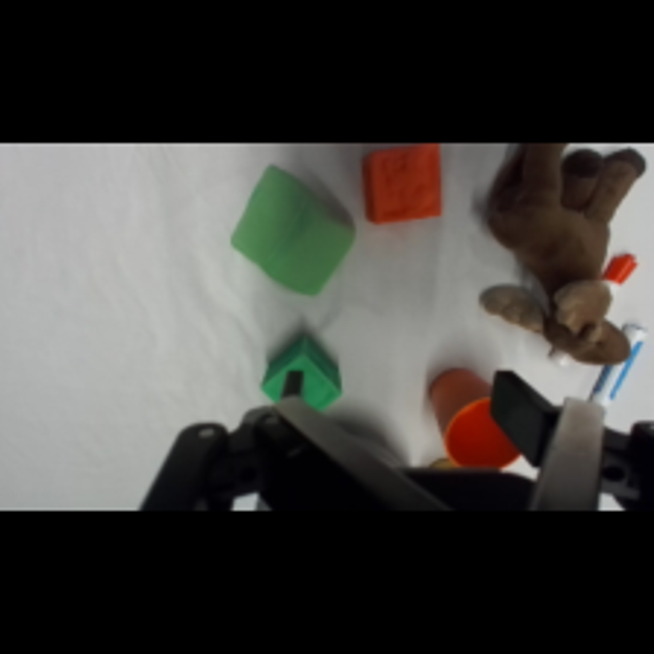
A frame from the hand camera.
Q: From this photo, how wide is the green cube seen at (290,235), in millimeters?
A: 97 mm or so.
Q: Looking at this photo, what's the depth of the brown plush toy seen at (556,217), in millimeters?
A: That's 286 mm.
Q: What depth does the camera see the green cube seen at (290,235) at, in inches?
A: Close to 11.6 in.
